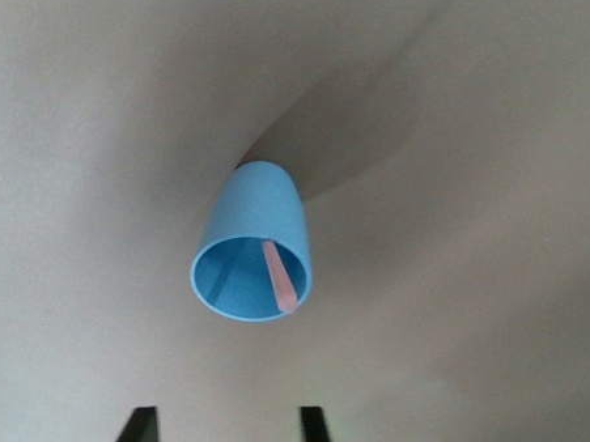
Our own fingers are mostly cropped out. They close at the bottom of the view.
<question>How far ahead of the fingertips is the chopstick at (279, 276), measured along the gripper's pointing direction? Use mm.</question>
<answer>about 169mm</answer>
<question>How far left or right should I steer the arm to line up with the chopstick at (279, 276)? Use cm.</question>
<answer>2.3cm to the right</answer>
